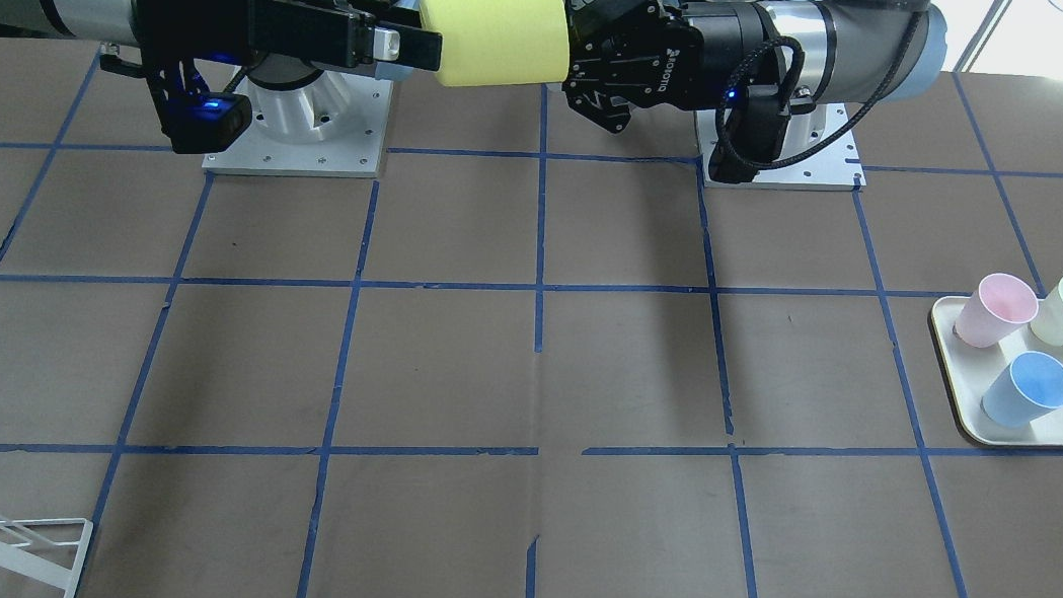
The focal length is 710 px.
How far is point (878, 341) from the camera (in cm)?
95.1
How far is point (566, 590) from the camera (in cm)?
77.1
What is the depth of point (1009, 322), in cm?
92.9
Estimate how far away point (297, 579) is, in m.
0.766
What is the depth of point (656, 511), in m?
0.822
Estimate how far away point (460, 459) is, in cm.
84.0
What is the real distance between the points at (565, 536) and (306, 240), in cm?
55.4
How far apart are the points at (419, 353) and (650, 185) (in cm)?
43.3
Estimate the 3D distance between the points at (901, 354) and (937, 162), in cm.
37.6
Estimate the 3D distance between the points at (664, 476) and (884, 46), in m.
0.511
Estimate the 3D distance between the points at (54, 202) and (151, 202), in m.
0.136
